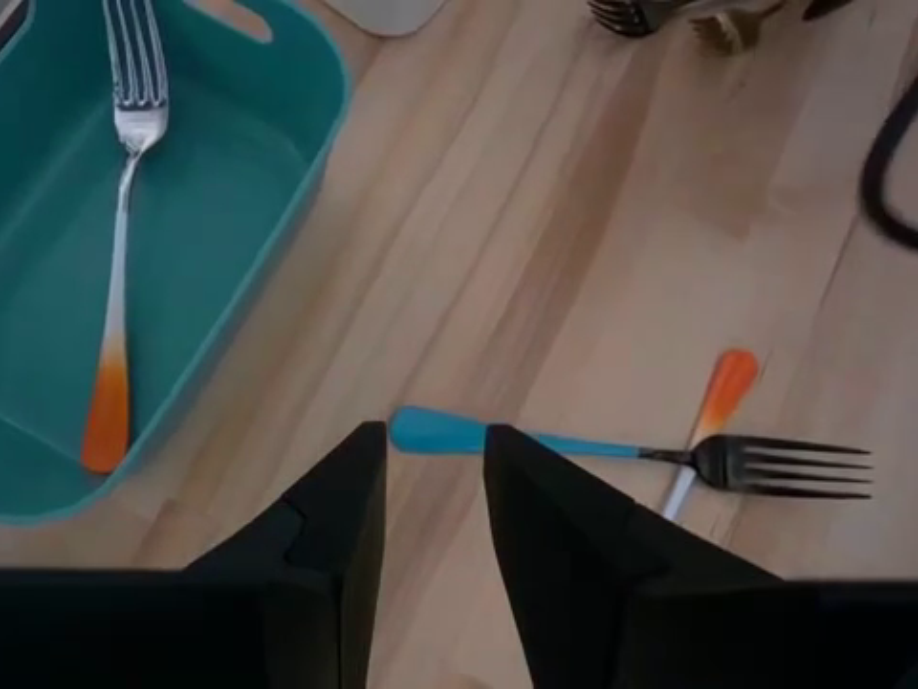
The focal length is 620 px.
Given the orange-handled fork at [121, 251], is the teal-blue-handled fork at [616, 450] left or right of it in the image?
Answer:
Right.
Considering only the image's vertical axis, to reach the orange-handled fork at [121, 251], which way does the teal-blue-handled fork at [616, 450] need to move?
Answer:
Up.
